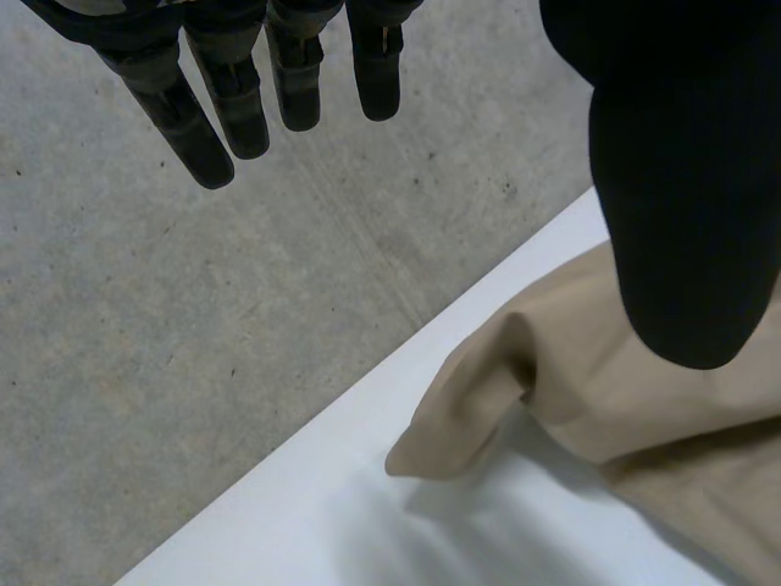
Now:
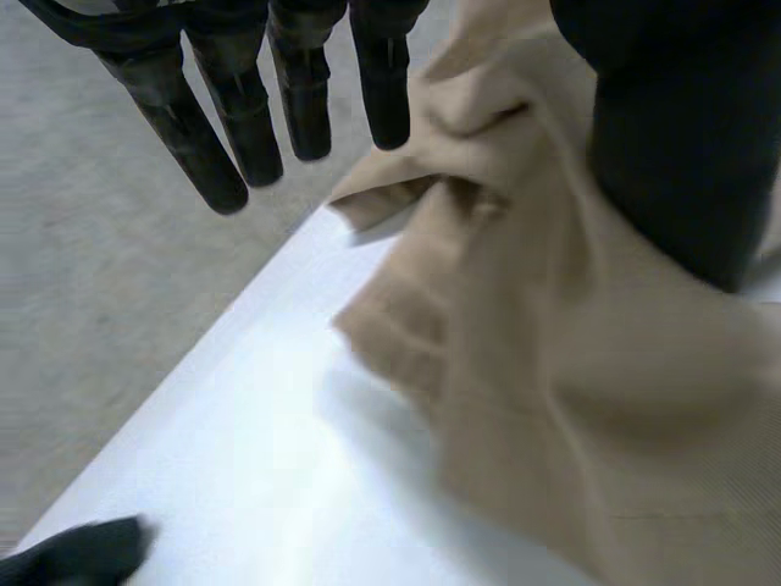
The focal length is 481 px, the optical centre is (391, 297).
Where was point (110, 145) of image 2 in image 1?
[284, 193]
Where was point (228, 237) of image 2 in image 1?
[374, 305]
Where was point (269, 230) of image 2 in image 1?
[414, 304]
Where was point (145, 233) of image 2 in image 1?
[295, 287]
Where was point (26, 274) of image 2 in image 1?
[174, 309]
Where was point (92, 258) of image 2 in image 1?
[239, 303]
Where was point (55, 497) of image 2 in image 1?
[140, 557]
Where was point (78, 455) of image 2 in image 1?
[174, 514]
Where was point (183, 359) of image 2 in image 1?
[302, 428]
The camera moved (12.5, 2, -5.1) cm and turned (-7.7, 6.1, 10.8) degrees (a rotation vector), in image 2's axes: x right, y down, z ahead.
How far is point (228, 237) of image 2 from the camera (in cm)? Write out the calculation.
Match in image 1: (374, 305)
Lens distortion: small
Without the rotation = (374, 305) rotated by (7.7, -6.1, -10.8) degrees = (318, 248)
Parallax in x = 318 − 228 = 90 px
Pixels from centre = 318 − 391 = -73 px
Depth = (focal length × move right − pixels from centre × move ahead) / parallax = (481 × 12.5 − (-73) × (-5.1)) / 90 = (6012.5 − 372.3) / 90 = 5640.2 / 90 = 62.7 cm
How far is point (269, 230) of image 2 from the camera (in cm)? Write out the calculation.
Match in image 1: (414, 304)
Lens distortion: small
Without the rotation = (414, 304) rotated by (7.7, -6.1, -10.8) degrees = (358, 240)
Parallax in x = 358 − 269 = 89 px
Pixels from centre = 358 − 391 = -33 px
Depth = (focal length × move right − pixels from centre × move ahead) / parallax = (481 × 12.5 − (-33) × (-5.1)) / 89 = (6012.5 − 168.3) / 89 = 5844.2 / 89 = 65.7 cm
